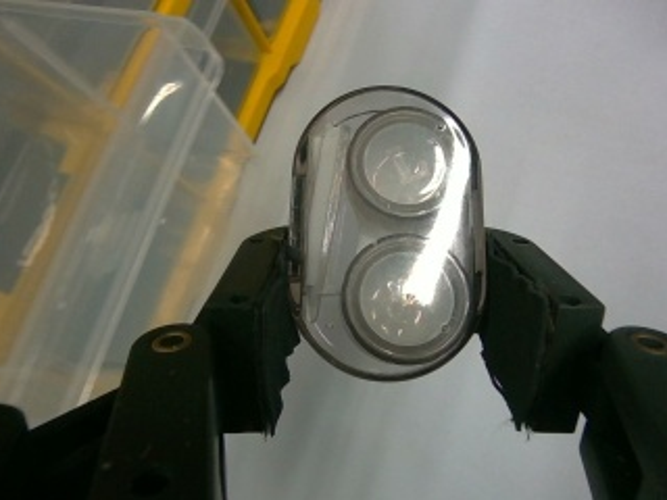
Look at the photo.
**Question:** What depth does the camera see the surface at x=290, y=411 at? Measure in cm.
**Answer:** 27.0 centimetres.

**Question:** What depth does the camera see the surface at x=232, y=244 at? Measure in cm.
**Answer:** 31.5 centimetres.

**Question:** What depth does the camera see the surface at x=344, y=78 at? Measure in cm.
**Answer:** 33.4 centimetres.

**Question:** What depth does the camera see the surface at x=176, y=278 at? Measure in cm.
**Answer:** 28.9 centimetres.

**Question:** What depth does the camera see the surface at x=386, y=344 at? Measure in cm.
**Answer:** 8.7 centimetres.

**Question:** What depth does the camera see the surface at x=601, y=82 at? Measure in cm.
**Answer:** 28.3 centimetres.

